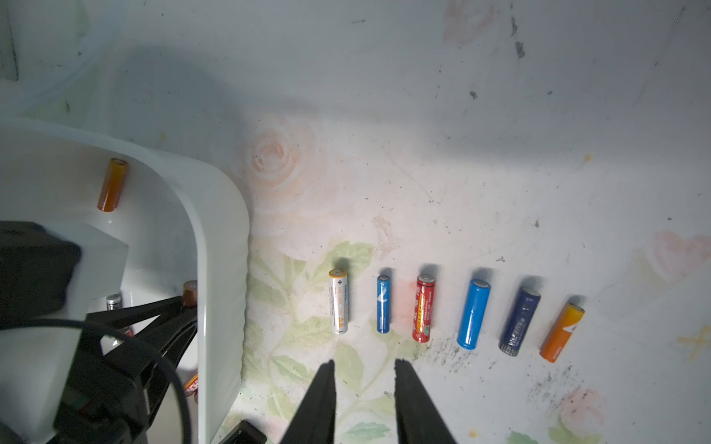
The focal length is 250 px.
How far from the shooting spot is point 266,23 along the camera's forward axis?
6.61 inches

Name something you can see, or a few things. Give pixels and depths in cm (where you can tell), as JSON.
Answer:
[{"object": "box wall", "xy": [223, 269]}, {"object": "white battery", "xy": [338, 301], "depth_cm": 19.6}]

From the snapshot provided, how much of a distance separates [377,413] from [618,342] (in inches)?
7.74

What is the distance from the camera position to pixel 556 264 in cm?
17.6

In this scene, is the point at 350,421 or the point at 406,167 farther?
the point at 350,421

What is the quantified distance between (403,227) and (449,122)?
0.239 feet

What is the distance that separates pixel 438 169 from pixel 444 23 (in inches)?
3.22

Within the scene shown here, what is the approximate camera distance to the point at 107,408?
130mm

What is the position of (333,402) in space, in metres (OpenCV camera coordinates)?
(-0.007, 0.049, 0.076)

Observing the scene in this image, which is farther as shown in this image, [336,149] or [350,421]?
[350,421]

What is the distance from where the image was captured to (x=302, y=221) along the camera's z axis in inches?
7.74

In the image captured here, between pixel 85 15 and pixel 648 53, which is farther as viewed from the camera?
pixel 85 15

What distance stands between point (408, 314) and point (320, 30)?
201mm

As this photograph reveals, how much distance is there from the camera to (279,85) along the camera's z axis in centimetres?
17.6

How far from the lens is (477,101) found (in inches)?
6.30

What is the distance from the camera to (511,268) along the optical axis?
181 mm

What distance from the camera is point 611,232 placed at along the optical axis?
166 millimetres

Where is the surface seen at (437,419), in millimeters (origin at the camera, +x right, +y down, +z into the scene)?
(21, 46, 65)
